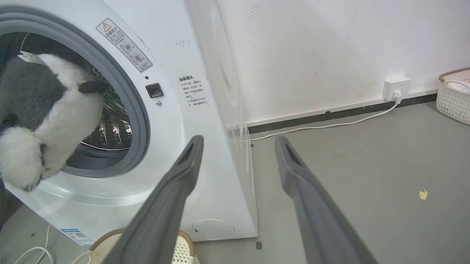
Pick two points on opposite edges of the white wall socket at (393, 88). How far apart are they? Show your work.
Physical size: about 11.0 cm
Endpoints: (383, 88), (410, 88)
Apparent size = 410 - 383 = 27 px
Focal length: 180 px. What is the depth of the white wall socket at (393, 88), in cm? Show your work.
Distance from the camera = focal length * physical size / apparent size = 180 * 11.0 / 27 = 73.3 cm
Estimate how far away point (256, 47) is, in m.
0.73
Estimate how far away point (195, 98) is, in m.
0.27
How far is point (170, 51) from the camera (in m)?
0.24
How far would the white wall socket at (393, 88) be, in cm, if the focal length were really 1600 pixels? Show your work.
Distance from the camera = focal length * physical size / apparent size = 1600 * 11.0 / 27 = 651.9 cm
